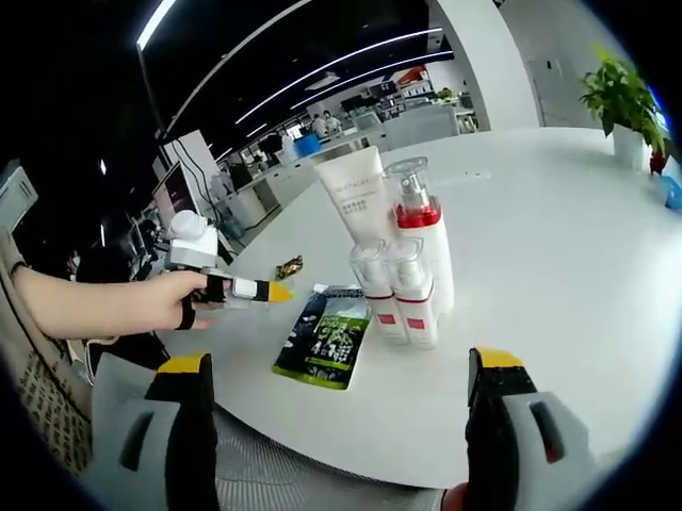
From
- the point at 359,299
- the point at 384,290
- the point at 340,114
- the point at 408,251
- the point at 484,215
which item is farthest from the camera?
the point at 340,114

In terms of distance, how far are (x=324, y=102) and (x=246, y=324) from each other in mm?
5564

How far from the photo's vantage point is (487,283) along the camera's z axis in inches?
8.85

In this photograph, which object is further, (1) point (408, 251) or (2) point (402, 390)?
(2) point (402, 390)

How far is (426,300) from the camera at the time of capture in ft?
0.520

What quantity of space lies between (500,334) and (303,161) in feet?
9.099

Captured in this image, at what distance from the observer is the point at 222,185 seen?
10.561 feet

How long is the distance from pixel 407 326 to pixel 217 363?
309 mm

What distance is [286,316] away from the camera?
1.102 feet

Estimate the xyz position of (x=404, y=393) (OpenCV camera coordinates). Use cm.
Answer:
(6.0, 12.9, 17.2)

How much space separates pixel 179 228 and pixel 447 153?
2.592 feet

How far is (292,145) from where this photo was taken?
2674 millimetres

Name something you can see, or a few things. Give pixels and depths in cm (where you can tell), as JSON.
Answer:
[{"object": "gold sachet", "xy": [289, 267], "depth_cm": 45.9}, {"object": "white table", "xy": [555, 235]}, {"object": "potted plant", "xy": [623, 101]}, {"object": "red collar", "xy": [419, 215], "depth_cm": 16.9}, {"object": "white tube", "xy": [355, 191], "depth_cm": 18.8}]

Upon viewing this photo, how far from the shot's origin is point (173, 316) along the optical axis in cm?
19.6

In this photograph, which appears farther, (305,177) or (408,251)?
(305,177)

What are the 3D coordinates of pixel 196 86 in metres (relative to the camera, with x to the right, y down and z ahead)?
(-2.129, -2.498, 2.103)

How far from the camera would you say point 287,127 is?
15.365ft

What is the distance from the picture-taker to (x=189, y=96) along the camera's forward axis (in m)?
2.235
